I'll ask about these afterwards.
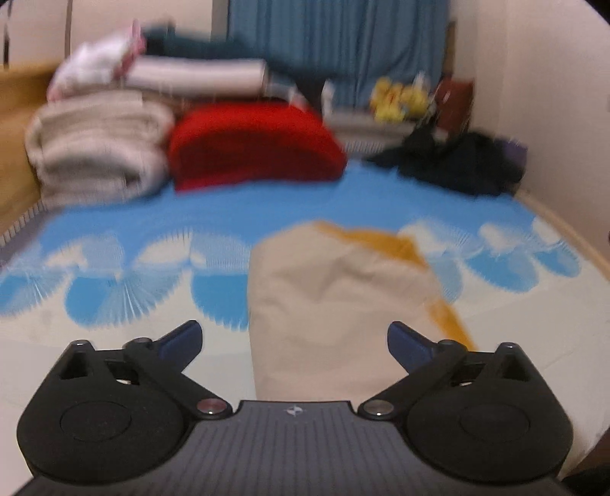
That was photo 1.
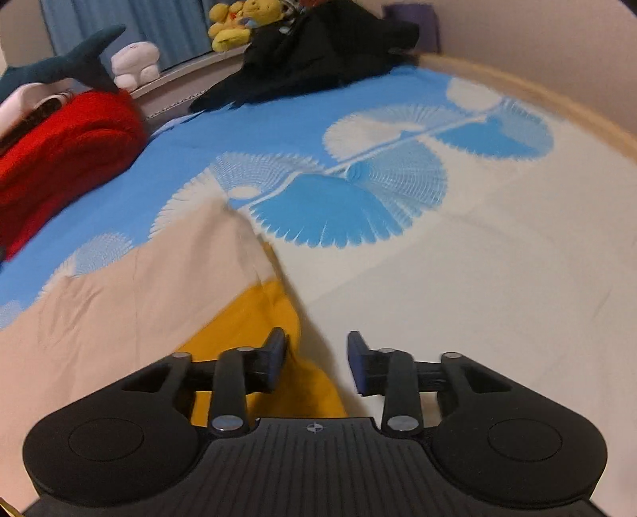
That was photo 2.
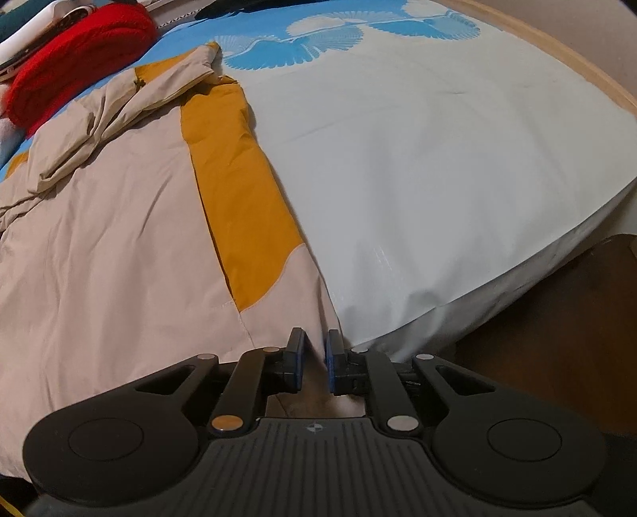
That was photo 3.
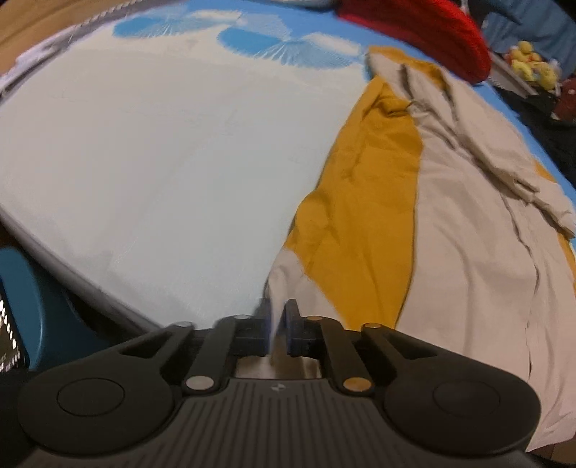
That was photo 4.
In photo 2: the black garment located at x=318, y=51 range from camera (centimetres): 61.5
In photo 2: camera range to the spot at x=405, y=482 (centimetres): 4.0
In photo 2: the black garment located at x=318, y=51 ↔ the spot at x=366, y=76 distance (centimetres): 13.9
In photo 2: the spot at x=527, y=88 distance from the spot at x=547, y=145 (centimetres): 23.7
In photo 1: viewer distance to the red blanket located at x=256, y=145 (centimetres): 80.3
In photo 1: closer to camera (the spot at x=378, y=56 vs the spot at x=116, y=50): spot at x=116, y=50
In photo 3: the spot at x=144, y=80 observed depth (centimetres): 41.6
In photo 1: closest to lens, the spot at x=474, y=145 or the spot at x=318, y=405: spot at x=318, y=405
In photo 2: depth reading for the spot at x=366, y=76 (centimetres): 64.0
